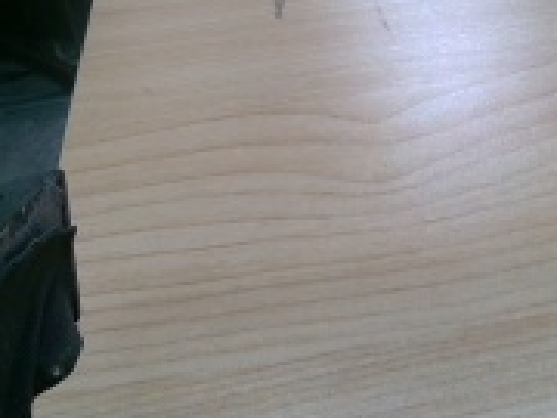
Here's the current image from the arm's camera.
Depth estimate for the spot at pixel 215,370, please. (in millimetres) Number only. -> 139
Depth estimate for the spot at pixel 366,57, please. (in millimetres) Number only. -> 213
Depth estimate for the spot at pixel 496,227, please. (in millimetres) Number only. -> 156
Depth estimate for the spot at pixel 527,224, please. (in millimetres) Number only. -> 156
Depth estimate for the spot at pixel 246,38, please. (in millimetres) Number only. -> 229
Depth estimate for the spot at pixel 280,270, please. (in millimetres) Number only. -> 155
